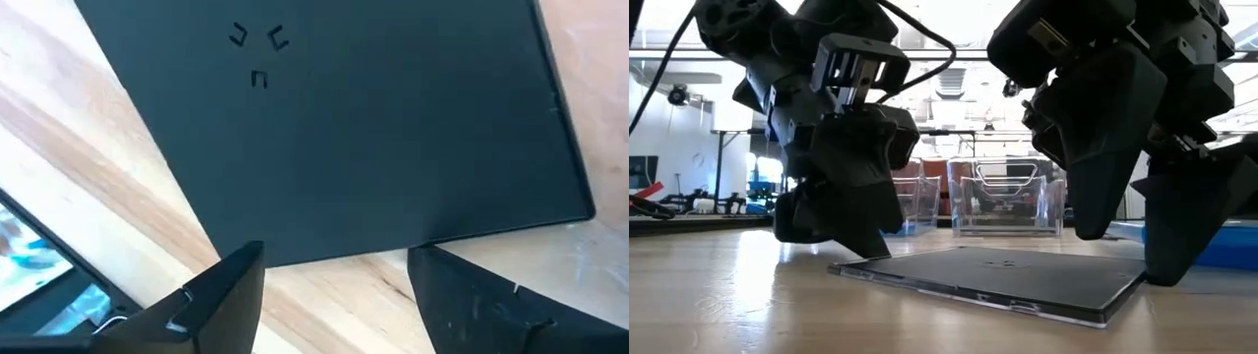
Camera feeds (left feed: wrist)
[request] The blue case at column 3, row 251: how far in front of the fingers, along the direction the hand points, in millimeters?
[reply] Roughly 100 millimeters.
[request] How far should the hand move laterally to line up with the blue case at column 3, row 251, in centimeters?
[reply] 20.1 centimeters left.
